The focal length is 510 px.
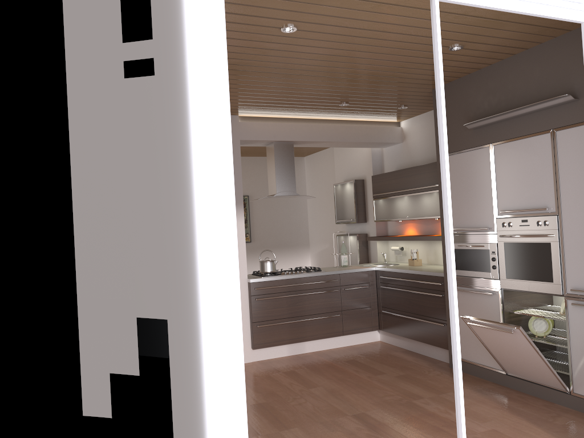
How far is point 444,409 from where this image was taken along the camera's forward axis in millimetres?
3818

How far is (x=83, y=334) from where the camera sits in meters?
1.69

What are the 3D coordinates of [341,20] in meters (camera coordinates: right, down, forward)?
(0.31, -1.23, 3.14)

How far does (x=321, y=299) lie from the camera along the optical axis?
578 cm

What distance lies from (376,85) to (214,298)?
3367 mm

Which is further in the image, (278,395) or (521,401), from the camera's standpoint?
(278,395)

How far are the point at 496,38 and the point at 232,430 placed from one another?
3183 millimetres

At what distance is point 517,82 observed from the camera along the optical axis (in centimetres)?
399

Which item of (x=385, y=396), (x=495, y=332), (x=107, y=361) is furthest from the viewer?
(x=385, y=396)

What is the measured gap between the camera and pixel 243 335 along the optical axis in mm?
5480

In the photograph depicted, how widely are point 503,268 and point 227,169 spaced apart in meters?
3.09

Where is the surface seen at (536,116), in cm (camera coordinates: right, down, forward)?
(186, -78, 384)

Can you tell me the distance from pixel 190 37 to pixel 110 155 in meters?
0.53

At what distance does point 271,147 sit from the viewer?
5.87m

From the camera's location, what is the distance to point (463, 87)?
4536 mm

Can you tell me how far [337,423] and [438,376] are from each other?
1.41 metres

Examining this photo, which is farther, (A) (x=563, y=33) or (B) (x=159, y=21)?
(A) (x=563, y=33)

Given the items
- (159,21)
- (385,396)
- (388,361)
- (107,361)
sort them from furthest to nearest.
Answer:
(388,361), (385,396), (159,21), (107,361)

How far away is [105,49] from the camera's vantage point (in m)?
1.75

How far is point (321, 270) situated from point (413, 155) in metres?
1.83

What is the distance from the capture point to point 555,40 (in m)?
3.67

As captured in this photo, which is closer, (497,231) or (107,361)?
(107,361)

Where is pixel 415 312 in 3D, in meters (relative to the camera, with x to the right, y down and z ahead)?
(1.32, 1.00, 5.40)
